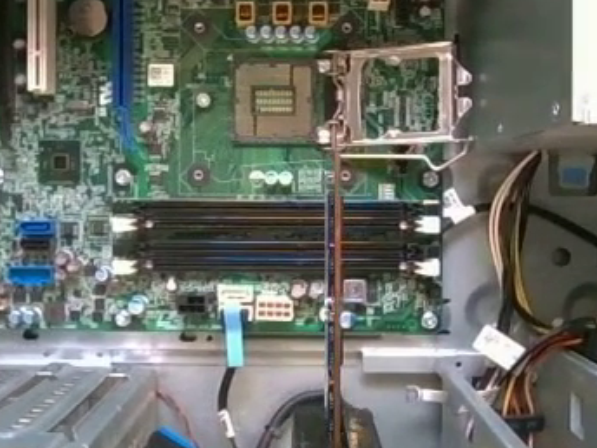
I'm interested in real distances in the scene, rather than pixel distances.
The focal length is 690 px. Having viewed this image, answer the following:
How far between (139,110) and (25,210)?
79 mm

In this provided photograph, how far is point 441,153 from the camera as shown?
33.7 centimetres

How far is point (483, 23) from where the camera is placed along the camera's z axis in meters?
0.310

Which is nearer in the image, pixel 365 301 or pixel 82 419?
pixel 82 419

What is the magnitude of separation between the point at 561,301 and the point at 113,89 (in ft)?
0.838

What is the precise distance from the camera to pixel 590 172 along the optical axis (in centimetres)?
36.0

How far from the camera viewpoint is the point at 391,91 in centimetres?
34.8

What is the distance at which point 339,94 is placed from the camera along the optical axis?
340mm

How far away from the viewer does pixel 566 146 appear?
1.024 feet

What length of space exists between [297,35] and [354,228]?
0.100 meters

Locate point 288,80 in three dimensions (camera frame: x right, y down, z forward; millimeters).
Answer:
(-5, -73, 347)

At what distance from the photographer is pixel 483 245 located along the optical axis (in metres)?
0.360

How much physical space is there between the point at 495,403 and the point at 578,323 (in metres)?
0.058

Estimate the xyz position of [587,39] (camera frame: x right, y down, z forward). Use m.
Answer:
(0.087, -0.056, 0.207)

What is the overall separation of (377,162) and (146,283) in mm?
133

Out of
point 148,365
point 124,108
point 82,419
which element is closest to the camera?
point 82,419

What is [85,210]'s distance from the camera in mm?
351

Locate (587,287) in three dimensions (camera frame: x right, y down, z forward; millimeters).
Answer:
(152, 33, 363)

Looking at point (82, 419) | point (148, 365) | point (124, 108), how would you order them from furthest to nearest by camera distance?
point (148, 365) > point (124, 108) > point (82, 419)

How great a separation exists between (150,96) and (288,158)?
78 mm

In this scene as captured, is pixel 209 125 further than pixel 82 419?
Yes

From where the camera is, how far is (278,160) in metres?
0.350
